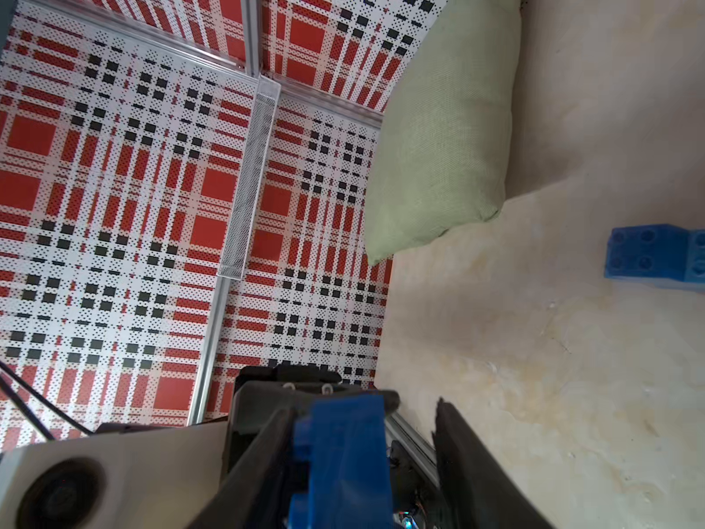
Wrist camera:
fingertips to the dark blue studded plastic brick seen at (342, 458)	23 millimetres
